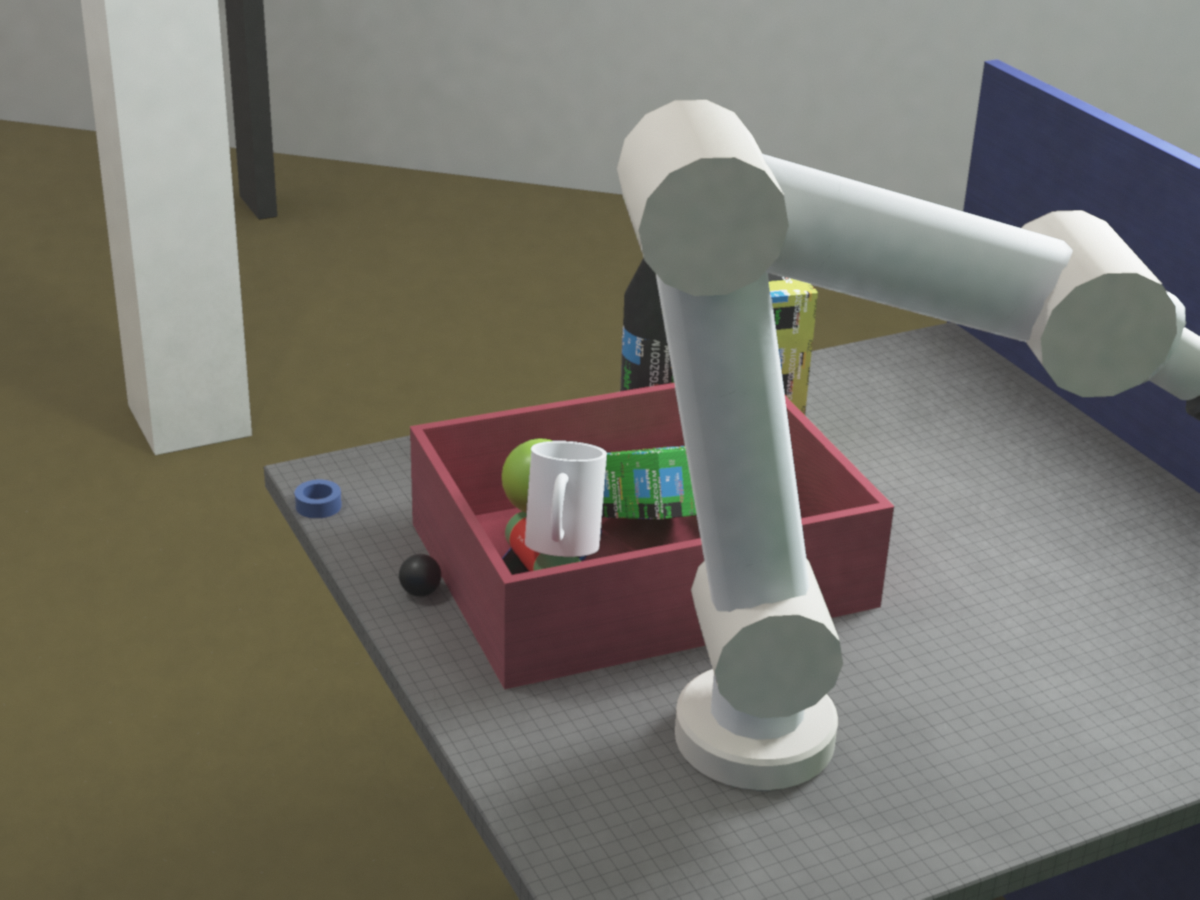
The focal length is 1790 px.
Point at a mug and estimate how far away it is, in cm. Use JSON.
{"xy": [565, 498], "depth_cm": 170.3}
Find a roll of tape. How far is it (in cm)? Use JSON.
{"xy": [318, 499], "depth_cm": 191.1}
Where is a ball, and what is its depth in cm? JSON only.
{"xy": [420, 575], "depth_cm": 176.9}
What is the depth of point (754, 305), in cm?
135.7
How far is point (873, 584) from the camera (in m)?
1.784
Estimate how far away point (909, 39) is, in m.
4.353
